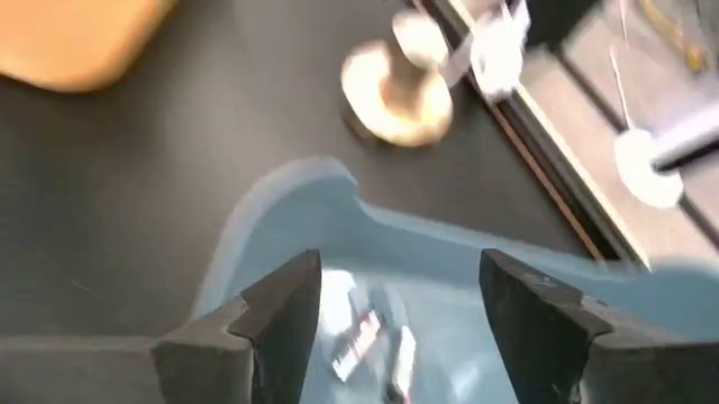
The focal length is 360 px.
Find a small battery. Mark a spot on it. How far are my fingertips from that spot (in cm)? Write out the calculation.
Where the fingertips would meet: pixel (396, 265), depth ≈ 10.9 cm
Small battery: pixel (365, 336), depth ≈ 26.6 cm
Ahead = object depth - fingertip depth = 26.6 - 10.9 = 15.7 cm
Right of the fingertips ≈ -0.7 cm
Down from the fingertips ≈ 7.9 cm
Distance = √(ahead² + right² + down²) = √(15.7² + (-0.7)² + 7.9²) = 17.6 cm
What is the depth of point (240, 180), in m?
0.298
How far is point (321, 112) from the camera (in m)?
0.336
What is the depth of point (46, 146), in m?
0.277
